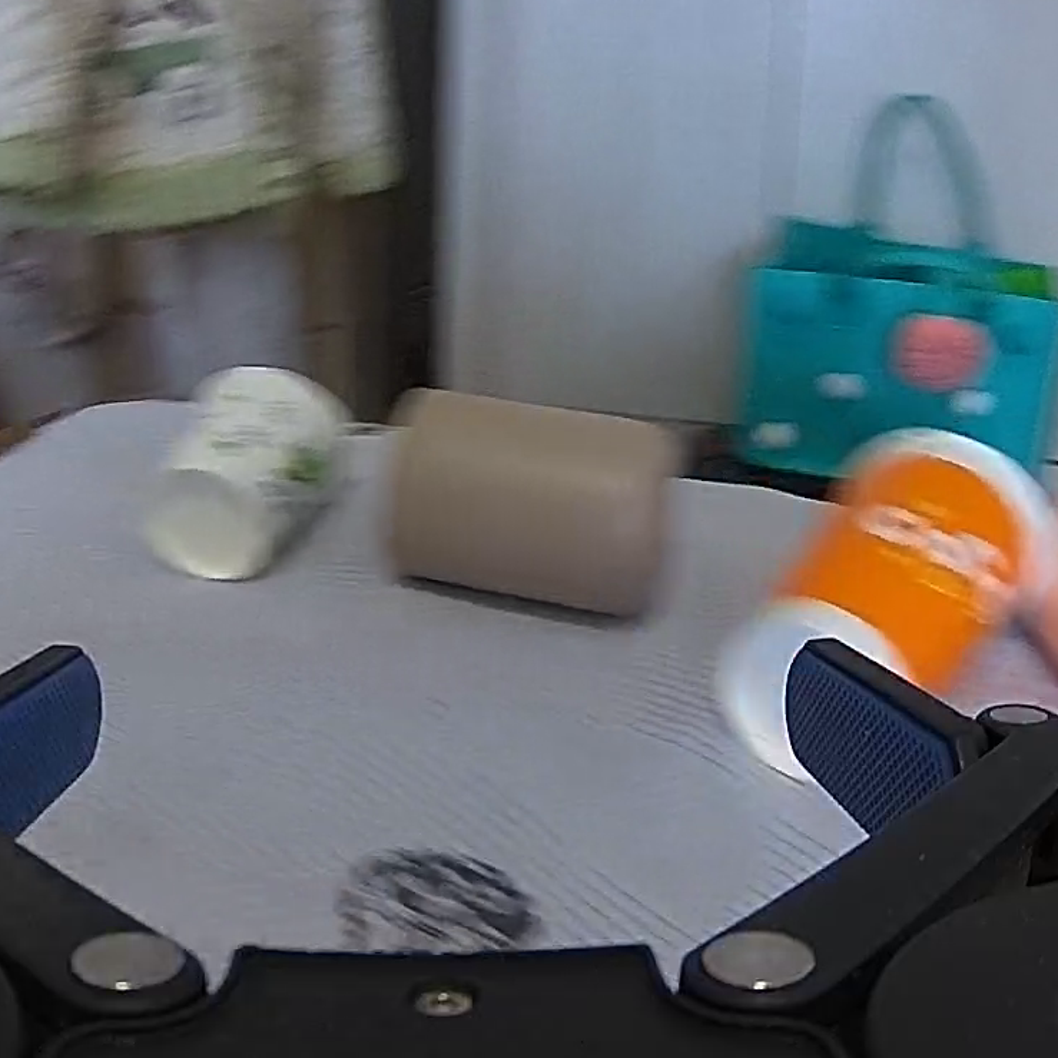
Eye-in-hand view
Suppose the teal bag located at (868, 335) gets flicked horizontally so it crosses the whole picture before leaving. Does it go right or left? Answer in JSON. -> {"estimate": "left"}
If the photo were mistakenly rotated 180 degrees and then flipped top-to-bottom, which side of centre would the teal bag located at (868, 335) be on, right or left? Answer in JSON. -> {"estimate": "left"}
